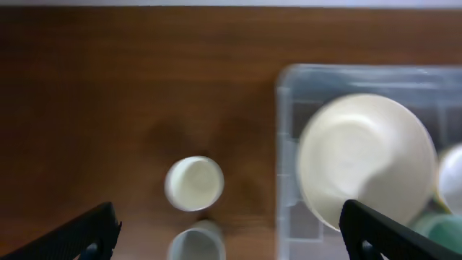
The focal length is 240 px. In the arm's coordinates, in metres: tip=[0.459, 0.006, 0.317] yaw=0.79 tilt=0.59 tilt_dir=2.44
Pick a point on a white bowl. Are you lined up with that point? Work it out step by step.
White bowl: pixel (366, 162)
Spot straight below the gripper: (240, 173)
Offset right in the image ≈ 0.209 m
Offset up in the image ≈ 0.020 m
Image right, in the arm's axes = (cos(yaw), sin(yaw)) = (cos(0.79), sin(0.79)) = (0.704, 0.710)
Image up, in the arm's axes = (-sin(yaw), cos(yaw)) = (-0.710, 0.704)
Move = offset right × image right + offset up × image up = 0.209 × (0.704, 0.710) + 0.020 × (-0.710, 0.704) = (0.133, 0.162) m
Goal = tip + move = (0.459, 0.006) + (0.133, 0.162) = (0.592, 0.168) m
Distance to move = √(0.133² + 0.162²) = 0.210 m
Lined up (within 0.02 m)? 0.210 ≥ 0.02, so no
